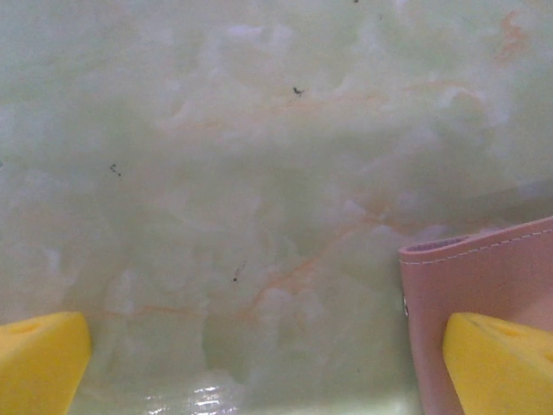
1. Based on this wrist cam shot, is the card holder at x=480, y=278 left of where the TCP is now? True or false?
false
